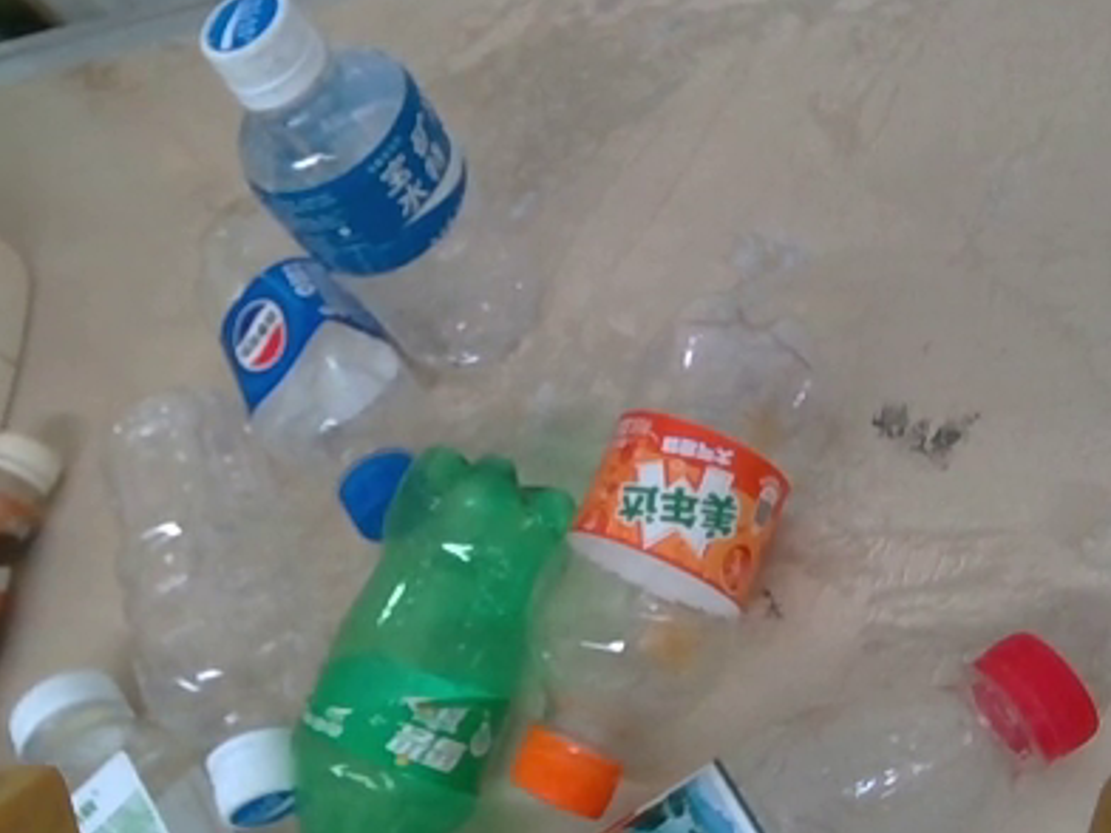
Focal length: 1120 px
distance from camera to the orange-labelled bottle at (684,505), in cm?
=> around 31.7 cm
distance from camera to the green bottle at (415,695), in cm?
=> around 32.7 cm
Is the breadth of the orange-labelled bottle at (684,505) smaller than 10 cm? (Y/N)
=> Y
